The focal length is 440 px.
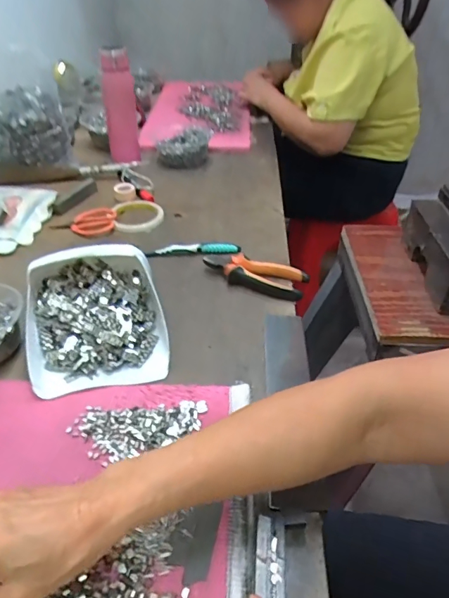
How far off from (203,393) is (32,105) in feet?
2.203

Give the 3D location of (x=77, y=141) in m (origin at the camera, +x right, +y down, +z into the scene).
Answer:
(-0.357, -0.380, 1.060)

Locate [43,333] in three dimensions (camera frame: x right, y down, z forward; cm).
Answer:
(-21.0, 4.0, 50.8)

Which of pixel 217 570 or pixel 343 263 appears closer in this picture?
pixel 217 570

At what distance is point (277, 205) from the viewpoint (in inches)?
31.70

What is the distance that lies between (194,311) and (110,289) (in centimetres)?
11.0

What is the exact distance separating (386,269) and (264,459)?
1.617 ft

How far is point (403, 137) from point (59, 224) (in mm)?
924

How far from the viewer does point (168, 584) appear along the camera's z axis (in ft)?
1.076

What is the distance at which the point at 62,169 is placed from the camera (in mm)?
909

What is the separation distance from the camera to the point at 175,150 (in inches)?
36.96

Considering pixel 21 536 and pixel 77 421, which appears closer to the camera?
pixel 21 536

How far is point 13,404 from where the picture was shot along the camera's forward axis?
451mm

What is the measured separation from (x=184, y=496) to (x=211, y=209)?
1.895ft

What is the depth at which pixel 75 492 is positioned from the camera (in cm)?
30.9

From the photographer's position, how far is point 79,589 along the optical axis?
0.325 metres

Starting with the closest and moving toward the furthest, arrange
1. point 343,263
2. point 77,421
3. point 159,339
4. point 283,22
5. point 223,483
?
point 223,483 < point 77,421 < point 159,339 < point 343,263 < point 283,22

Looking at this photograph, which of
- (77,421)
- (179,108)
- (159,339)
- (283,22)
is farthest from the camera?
(283,22)

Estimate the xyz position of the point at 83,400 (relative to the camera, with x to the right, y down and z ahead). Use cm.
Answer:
(-14.7, 10.6, 45.8)

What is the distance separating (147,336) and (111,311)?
0.052 m

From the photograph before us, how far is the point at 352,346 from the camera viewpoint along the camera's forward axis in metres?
1.356

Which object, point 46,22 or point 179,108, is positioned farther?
point 46,22

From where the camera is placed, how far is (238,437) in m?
0.329
